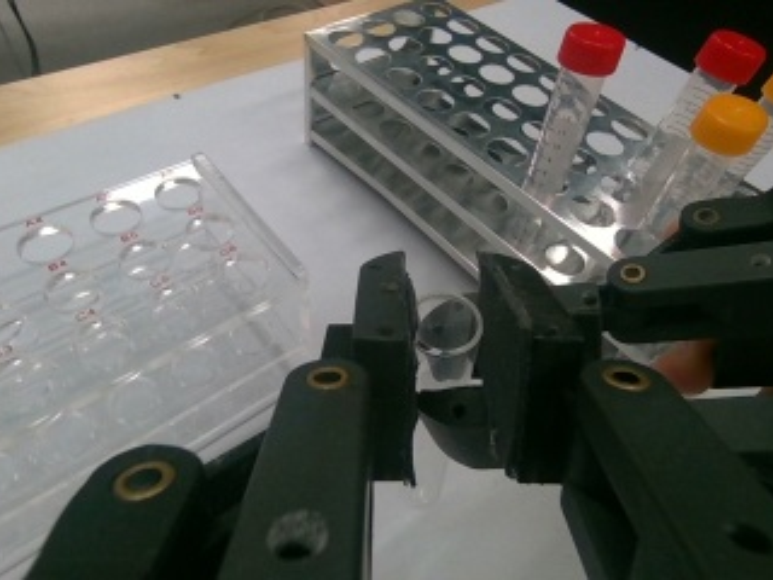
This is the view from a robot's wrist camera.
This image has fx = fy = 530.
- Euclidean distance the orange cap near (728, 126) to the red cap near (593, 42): 2in
